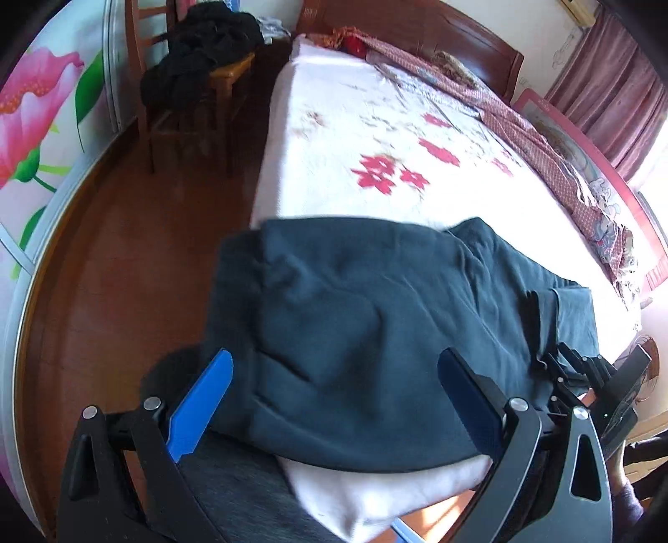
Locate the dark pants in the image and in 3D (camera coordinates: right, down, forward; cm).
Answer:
(355, 313), at (1.6, 2.2, 17.3)

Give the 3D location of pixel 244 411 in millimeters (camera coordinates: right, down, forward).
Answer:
(-49, 74, 127)

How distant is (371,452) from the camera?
0.132 metres

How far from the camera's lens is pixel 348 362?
6.15 inches

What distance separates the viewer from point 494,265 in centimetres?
25.8

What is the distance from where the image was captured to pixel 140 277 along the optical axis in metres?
0.723

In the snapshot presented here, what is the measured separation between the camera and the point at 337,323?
16.6 centimetres

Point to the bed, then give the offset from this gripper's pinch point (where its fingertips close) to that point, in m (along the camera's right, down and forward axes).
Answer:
(334,125), offset (0.005, -0.293, 0.242)

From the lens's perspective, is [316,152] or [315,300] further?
[316,152]

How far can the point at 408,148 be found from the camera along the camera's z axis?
395mm

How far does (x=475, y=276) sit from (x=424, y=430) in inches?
6.37

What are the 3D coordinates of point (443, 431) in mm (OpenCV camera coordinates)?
(79, 106, 148)

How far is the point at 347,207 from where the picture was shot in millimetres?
265

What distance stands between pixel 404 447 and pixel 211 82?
96.4 centimetres

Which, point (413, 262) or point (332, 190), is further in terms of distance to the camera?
point (332, 190)

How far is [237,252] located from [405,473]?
0.198 m

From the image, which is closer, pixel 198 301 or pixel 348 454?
pixel 348 454

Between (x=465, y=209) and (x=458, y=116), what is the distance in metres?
0.633

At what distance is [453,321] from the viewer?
19.7 centimetres
